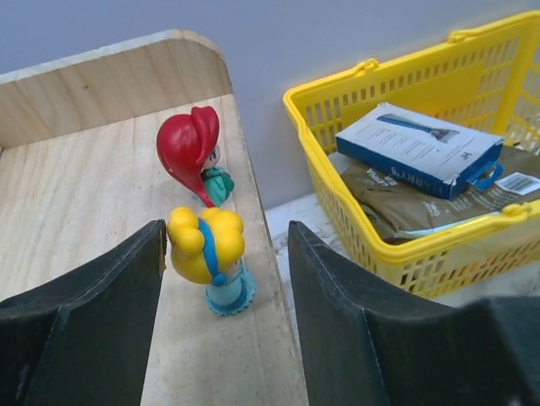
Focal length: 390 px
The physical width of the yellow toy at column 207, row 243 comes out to 2.8 cm.
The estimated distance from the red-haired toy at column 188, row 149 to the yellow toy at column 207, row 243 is 6.5 cm.
